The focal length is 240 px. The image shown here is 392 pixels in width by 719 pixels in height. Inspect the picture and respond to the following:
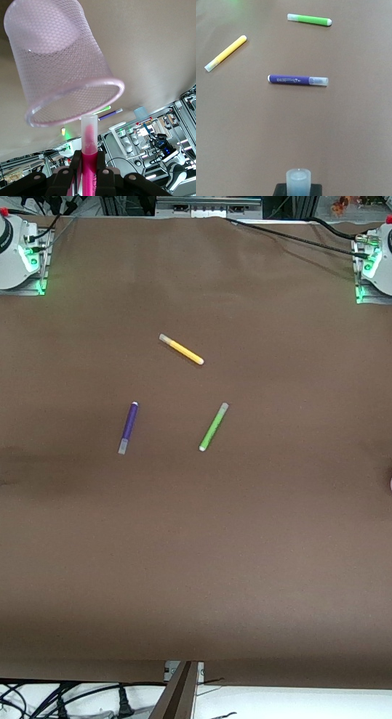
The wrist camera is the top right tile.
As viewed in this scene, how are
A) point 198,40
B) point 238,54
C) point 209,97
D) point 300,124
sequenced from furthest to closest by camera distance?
1. point 198,40
2. point 238,54
3. point 209,97
4. point 300,124

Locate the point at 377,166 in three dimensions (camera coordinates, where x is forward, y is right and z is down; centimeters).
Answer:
(33.0, 11.8, 9.8)

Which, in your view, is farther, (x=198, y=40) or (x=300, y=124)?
(x=198, y=40)

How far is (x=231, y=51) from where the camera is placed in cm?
64.0

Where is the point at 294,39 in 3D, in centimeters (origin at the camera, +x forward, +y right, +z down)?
(58.8, 0.1, -13.8)

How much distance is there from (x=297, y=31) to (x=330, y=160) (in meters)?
0.356

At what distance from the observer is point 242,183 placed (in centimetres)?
39.2

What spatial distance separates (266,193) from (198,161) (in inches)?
6.35

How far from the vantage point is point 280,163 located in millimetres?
390

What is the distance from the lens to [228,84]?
565 mm

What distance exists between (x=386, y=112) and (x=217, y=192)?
0.304 meters

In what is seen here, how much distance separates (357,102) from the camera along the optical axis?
41.1 cm

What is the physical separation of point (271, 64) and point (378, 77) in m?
0.242

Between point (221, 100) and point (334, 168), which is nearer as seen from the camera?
point (334, 168)

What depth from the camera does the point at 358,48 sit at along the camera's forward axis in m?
0.494

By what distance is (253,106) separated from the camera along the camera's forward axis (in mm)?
492

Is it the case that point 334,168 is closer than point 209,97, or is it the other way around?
point 334,168

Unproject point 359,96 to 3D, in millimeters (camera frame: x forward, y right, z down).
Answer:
(418, 115, -3)

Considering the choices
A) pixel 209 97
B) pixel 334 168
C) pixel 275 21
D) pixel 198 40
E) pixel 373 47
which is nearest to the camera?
pixel 334 168

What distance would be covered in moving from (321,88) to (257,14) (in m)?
0.382

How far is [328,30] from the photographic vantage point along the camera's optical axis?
1.852 feet

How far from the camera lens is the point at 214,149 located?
0.458 metres

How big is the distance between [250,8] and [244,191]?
56.8cm
